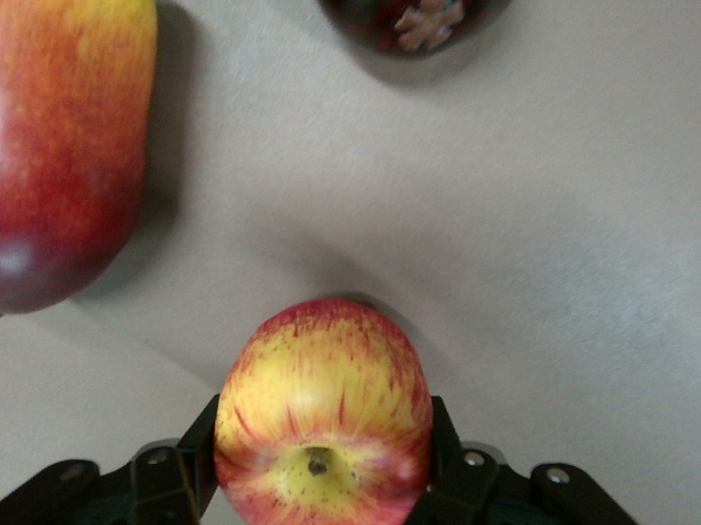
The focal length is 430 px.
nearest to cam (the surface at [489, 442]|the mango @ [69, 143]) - The mango @ [69, 143].
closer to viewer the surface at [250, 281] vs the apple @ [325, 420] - The apple @ [325, 420].
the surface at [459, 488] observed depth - 9.6 centimetres.
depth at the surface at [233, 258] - 17.0 centimetres.
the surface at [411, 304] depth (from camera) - 17.0 centimetres.
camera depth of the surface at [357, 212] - 16.3 centimetres.
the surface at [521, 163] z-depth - 15.6 centimetres.
